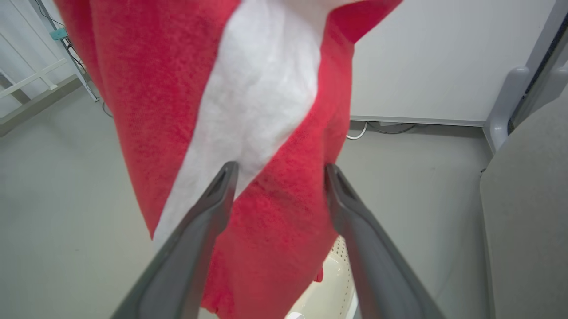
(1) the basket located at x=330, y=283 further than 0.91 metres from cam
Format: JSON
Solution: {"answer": false}
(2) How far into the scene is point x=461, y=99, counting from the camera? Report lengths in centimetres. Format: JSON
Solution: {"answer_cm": 56.7}
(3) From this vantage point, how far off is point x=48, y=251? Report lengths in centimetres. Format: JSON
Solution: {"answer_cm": 71.3}
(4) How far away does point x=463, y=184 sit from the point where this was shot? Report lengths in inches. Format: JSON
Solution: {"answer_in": 21.8}
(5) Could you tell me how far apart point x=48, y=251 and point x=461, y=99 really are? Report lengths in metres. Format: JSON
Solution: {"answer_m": 1.402}
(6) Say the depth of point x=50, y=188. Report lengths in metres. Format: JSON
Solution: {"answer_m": 0.975}
